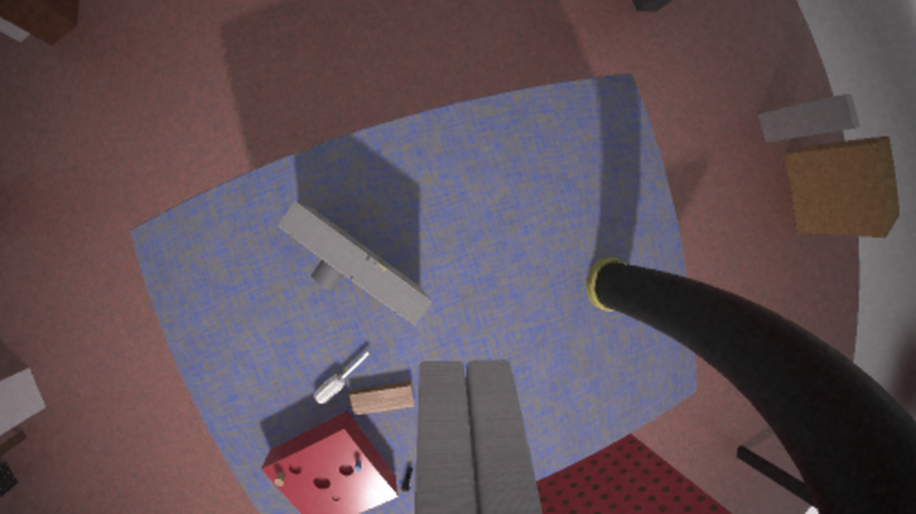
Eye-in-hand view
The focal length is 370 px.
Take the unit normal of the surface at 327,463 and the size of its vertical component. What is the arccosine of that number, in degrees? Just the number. 0
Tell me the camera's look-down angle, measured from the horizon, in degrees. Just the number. 78
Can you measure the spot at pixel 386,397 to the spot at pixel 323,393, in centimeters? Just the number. 10
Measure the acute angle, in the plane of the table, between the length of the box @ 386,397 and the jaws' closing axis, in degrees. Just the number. 7
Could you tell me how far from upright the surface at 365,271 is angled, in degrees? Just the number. 89
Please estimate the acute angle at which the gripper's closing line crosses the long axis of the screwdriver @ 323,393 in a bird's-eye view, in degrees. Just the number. 43
